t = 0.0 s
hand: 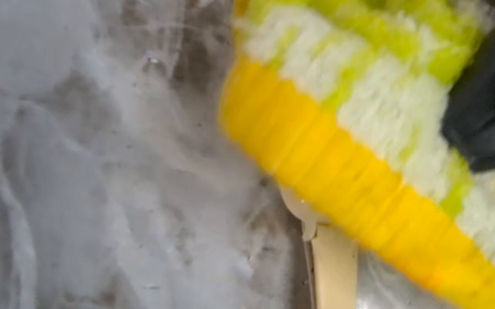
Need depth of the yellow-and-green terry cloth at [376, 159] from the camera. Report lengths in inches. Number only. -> 2.6
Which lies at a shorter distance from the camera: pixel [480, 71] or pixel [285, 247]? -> pixel [480, 71]
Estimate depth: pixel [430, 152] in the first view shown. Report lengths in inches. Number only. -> 2.6
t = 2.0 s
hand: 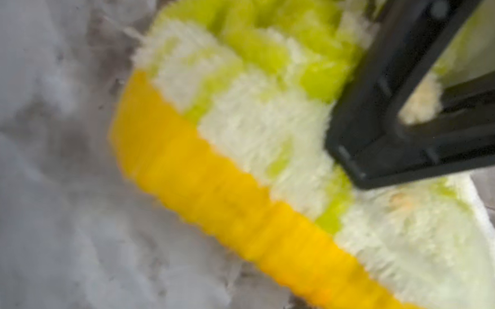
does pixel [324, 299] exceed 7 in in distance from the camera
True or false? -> false
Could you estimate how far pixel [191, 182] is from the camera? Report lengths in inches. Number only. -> 2.6
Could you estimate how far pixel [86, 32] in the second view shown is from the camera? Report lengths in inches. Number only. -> 4.1
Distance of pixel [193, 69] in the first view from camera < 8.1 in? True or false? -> true
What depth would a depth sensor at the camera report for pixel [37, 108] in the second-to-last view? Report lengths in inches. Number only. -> 3.9
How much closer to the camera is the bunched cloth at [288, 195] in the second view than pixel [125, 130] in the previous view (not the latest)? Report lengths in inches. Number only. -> 1.4
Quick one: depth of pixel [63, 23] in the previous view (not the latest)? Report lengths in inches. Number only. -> 4.2
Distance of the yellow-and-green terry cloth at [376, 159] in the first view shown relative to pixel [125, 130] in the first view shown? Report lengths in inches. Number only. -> 2.5
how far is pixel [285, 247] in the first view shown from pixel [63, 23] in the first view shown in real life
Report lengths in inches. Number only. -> 3.0
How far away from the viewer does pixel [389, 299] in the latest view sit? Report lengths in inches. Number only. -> 2.8
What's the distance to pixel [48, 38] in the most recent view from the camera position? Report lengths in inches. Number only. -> 4.1
